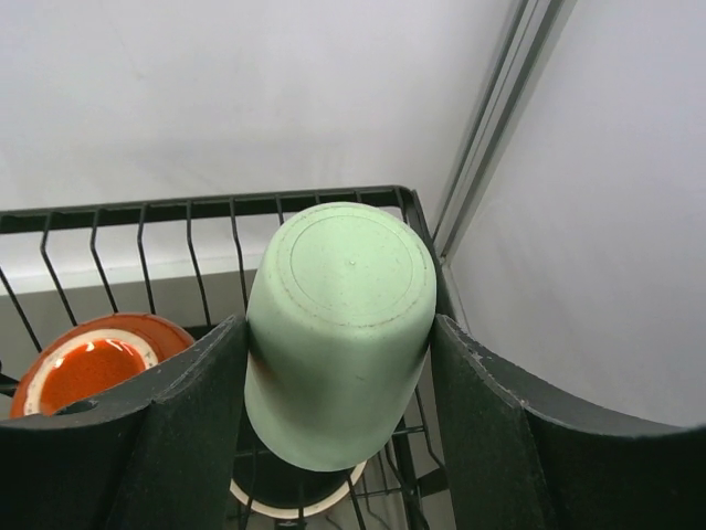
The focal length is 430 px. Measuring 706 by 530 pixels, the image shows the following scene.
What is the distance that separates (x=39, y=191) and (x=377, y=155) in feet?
1.02

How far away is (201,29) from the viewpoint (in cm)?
29.4

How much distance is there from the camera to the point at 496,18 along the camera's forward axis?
31.9 cm

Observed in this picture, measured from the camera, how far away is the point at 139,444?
0.219ft

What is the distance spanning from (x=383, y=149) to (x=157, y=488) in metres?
0.38

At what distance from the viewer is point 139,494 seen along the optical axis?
0.07 meters

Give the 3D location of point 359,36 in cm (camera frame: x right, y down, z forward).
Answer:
(0.5, -16.7, 31.7)

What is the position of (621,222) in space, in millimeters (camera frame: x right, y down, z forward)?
(168, -27, 268)

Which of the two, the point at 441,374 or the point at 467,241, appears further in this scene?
the point at 467,241

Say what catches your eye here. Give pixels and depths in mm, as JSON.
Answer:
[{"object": "rack", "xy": [144, 205], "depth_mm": 218}, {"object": "upturned tumbler", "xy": [343, 289], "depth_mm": 123}]

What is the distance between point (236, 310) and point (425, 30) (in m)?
0.32

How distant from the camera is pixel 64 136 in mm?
345

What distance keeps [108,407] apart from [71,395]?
0.382 feet

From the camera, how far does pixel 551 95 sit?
1.058 ft

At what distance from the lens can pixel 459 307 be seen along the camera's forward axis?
532mm

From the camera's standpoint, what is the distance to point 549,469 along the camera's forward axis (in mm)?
63

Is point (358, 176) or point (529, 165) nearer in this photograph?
point (529, 165)

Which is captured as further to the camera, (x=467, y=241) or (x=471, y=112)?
(x=467, y=241)
